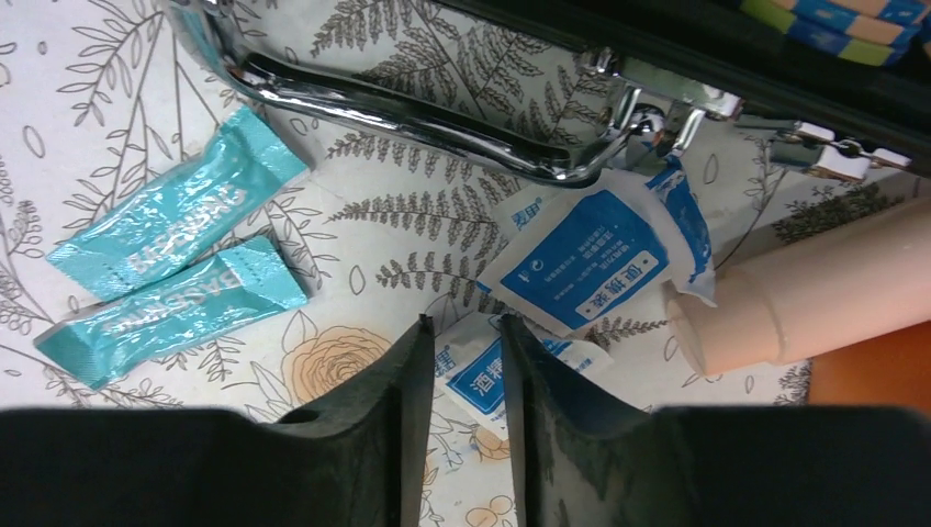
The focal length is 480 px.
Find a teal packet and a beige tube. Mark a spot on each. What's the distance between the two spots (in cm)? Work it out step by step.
Teal packet: pixel (237, 288), depth ≈ 13.8 cm
Beige tube: pixel (836, 290), depth ≈ 12.6 cm
Offset across the image ≈ 16.6 cm
Depth offset = 13.8 - 12.6 = 1.2 cm
Distance = √(offset across the image² + depth offset²) = √(16.6² + 1.2²) = 16.6 cm
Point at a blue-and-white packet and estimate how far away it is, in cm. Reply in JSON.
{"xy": [470, 376], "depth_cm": 14.5}
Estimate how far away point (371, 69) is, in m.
0.12
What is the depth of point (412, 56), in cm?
12.1
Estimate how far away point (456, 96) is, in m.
0.12
